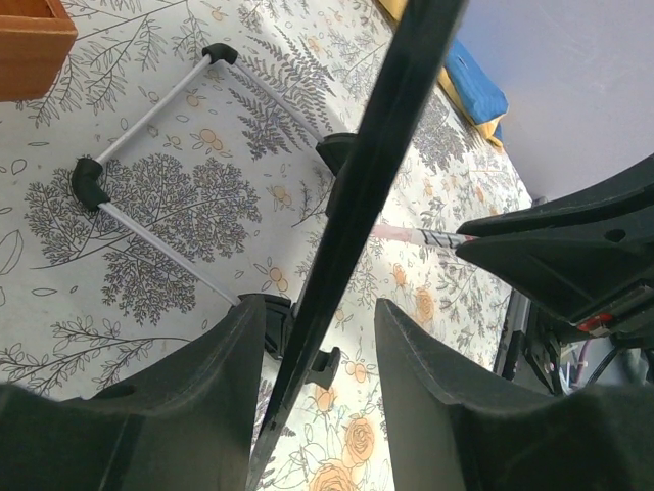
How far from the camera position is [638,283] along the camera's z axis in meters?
0.227

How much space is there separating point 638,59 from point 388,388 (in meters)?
0.764

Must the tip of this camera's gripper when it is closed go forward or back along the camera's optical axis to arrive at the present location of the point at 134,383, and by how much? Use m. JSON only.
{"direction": "back", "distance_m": 0.073}

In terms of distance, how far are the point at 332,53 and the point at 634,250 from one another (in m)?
0.312

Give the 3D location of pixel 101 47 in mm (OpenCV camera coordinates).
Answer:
(-124, -109, 241)

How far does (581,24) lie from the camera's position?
0.654m

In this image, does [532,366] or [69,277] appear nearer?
[69,277]

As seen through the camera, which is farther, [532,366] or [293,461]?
[532,366]

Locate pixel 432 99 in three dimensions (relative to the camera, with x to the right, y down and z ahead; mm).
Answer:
(136, -187, 565)

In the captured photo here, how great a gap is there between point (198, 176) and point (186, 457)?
0.215 m

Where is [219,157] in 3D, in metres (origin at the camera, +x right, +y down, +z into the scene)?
(-0.067, -0.055, 0.275)

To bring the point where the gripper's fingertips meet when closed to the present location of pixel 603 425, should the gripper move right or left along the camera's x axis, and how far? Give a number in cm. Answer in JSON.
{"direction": "right", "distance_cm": 2.3}

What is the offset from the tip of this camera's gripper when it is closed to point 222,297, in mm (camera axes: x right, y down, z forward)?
(-55, 8, 89)

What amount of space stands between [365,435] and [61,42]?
265 millimetres

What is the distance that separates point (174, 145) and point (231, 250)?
0.224 ft

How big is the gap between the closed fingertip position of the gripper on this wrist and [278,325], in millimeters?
94

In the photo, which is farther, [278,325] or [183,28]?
[183,28]

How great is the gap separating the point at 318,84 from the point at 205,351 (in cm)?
33.3

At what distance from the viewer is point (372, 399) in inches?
11.76

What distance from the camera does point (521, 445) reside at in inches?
1.80

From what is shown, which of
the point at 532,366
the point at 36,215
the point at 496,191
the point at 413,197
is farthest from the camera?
the point at 496,191

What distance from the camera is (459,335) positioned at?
1.354 ft

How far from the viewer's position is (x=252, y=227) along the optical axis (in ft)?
0.903

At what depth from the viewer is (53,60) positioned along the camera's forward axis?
0.611 feet

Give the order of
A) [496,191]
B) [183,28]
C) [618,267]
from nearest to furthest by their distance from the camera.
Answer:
[618,267], [183,28], [496,191]

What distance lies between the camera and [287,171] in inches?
12.48

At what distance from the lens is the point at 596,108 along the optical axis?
0.702m
